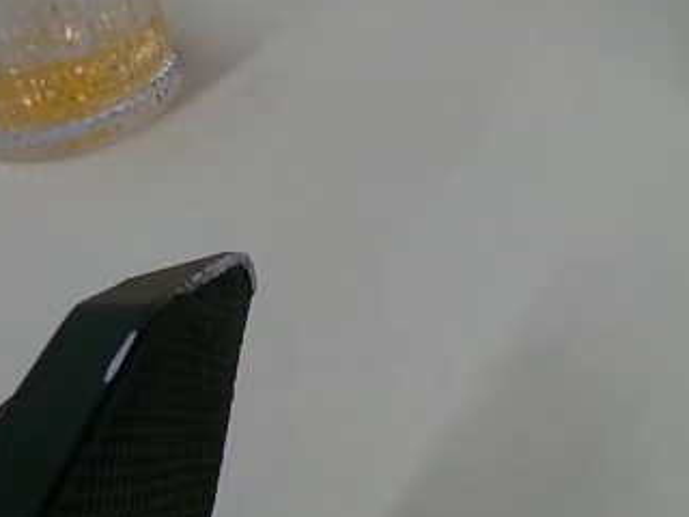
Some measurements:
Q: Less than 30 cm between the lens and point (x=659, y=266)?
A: Yes
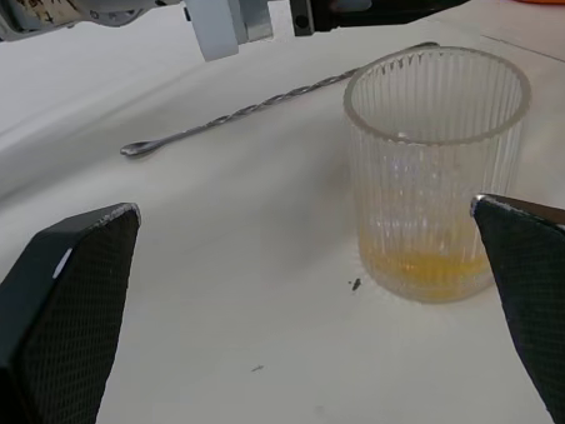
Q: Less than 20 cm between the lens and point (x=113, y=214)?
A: Yes
